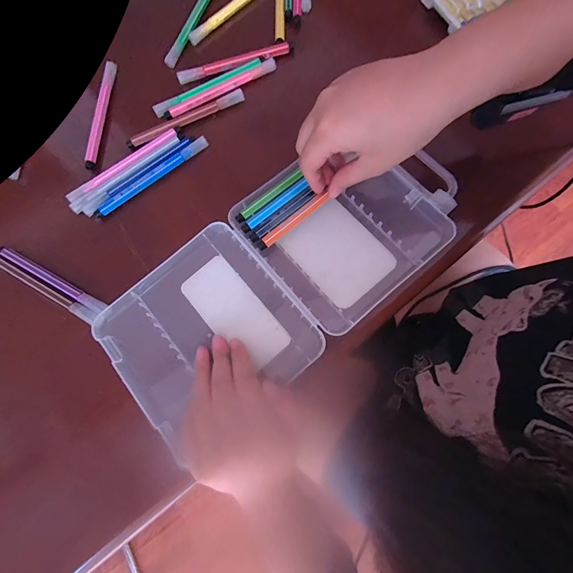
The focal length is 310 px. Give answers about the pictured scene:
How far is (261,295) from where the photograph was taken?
28.3 centimetres

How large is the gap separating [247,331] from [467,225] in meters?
0.319

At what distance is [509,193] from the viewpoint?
36.6cm

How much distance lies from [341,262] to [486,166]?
0.781 ft

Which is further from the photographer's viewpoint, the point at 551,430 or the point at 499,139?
the point at 499,139

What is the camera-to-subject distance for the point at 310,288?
280 millimetres

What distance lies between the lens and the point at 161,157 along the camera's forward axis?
31.6cm

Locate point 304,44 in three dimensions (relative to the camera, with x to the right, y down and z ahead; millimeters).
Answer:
(22, -289, 365)

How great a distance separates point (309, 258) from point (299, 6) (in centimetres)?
30.1

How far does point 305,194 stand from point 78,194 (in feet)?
0.754

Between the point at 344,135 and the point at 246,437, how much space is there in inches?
9.17

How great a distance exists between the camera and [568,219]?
977 millimetres

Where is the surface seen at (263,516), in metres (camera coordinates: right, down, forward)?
(-0.018, 0.181, 0.241)

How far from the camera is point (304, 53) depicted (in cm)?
36.4

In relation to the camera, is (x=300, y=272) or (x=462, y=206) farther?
(x=462, y=206)

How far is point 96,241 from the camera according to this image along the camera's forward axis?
1.001 ft

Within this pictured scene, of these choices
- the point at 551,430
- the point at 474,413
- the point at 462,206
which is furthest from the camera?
the point at 462,206

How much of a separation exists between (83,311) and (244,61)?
0.316m

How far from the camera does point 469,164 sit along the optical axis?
37.7cm

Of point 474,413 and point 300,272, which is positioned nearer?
point 474,413

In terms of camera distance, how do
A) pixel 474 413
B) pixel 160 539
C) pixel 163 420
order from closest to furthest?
pixel 474 413
pixel 163 420
pixel 160 539

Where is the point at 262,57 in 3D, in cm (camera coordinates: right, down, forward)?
(-2.7, -25.5, 34.1)

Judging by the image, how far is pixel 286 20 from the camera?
35.6cm
